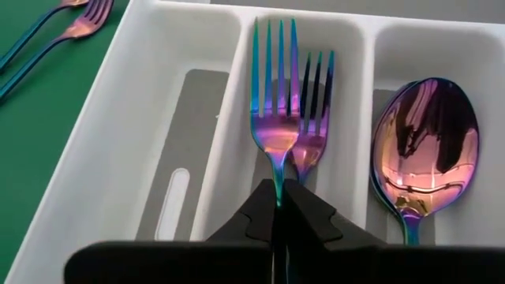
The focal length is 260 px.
Prompt: Would you mind estimating how wide the spoon at x=430, y=150 is (m)?
Response: 0.060

Prompt: If I'm looking through this camera, how far away is the spoon at x=430, y=150 (m)?
Response: 0.115

Prompt: What depth would a depth sensor at the camera report for the iridescent fork at x=276, y=132 (m)?
Response: 0.111

